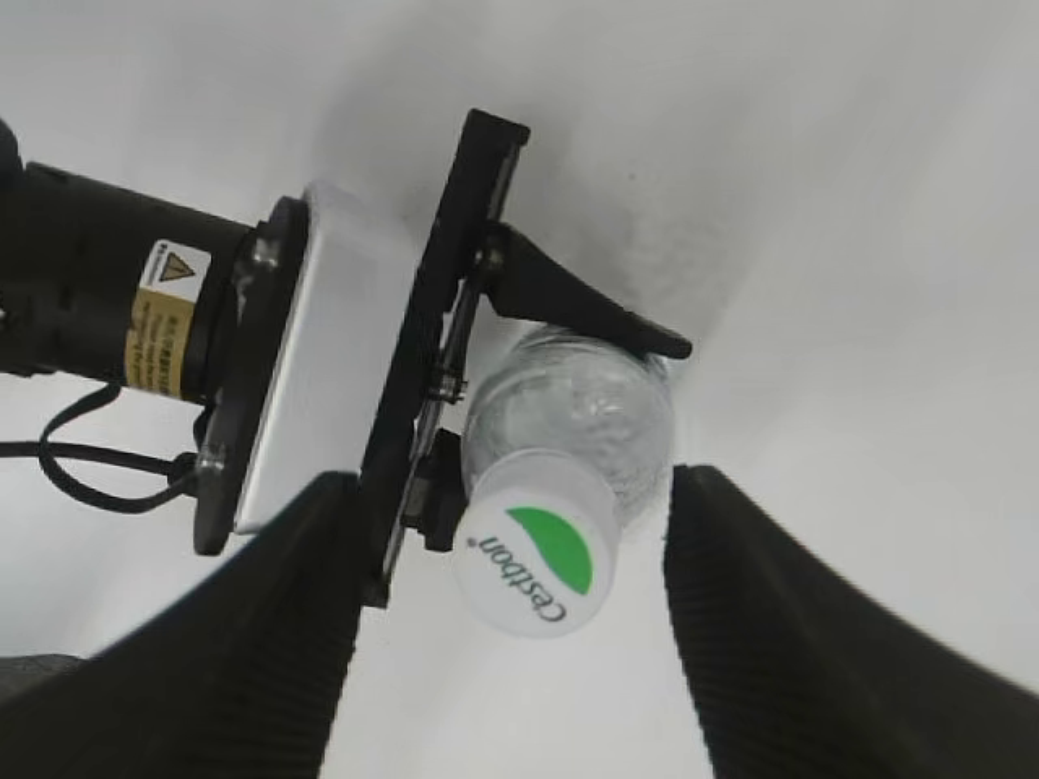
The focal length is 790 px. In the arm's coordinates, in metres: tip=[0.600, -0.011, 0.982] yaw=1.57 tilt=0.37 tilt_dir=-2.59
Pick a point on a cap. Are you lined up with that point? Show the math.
Cap: pixel (539, 565)
Spot straight below the gripper: (553, 461)
Error right in the image ≈ -0.002 m
Error up in the image ≈ -0.019 m
Image right, in the arm's axes = (cos(yaw), sin(yaw)) = (cos(1.57), sin(1.57)) = (0.001, 1.000)
Image up, in the arm's axes = (-sin(yaw), cos(yaw)) = (-1.000, 0.001)
Move = error right × image right + error up × image up = -0.002 × (0.001, 1.000) + (-0.019) × (-1.000, 0.001) = (0.019, -0.002) m
Target = tip + move = (0.600, -0.011) + (0.019, -0.002) = (0.619, -0.013) m
Length of the move = √(0.019² + (-0.002)²) = 0.019 m
Lined up (within 0.02 m)? 0.019 < 0.02, so yes
